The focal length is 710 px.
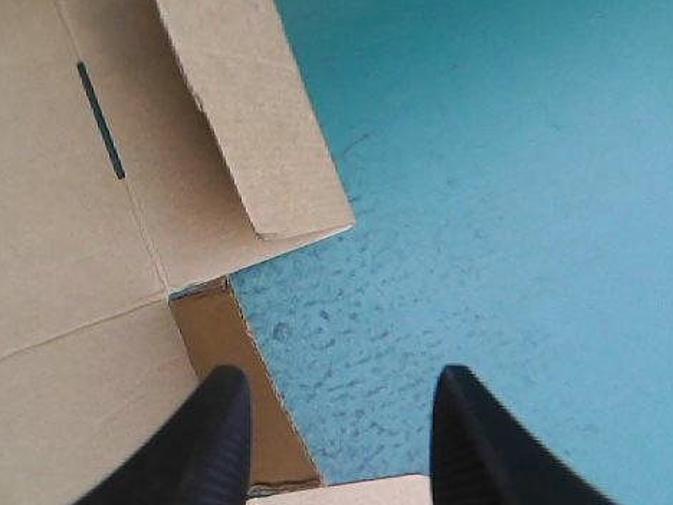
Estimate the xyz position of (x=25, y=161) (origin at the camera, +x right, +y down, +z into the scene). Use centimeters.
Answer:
(-14.5, -4.2, 33.1)

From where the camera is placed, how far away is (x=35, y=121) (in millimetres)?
335

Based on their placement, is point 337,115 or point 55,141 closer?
point 55,141

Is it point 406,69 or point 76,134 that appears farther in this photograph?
point 406,69

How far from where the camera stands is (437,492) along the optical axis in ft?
0.378

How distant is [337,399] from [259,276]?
0.074 meters

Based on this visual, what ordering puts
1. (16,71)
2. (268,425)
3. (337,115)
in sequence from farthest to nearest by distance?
(337,115) → (16,71) → (268,425)

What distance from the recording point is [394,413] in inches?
14.62

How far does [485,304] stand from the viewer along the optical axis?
0.397 meters

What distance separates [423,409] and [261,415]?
12.1cm

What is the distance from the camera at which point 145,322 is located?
33.9 centimetres

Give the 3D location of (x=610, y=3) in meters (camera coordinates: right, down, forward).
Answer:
(0.177, -0.161, 0.460)

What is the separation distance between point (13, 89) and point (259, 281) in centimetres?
14.8

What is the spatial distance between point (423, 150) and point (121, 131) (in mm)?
163

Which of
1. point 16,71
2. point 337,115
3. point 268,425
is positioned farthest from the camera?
point 337,115

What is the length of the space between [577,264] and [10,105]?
0.316 metres

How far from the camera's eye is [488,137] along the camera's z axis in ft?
1.360

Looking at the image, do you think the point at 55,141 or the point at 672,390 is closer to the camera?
the point at 55,141

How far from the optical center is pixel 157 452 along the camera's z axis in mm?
90

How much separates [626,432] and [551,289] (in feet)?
0.297

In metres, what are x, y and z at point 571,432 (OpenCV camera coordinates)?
(0.130, 0.100, 0.401)

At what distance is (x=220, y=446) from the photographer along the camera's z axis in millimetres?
95

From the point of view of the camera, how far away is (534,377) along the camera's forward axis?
1.311 ft
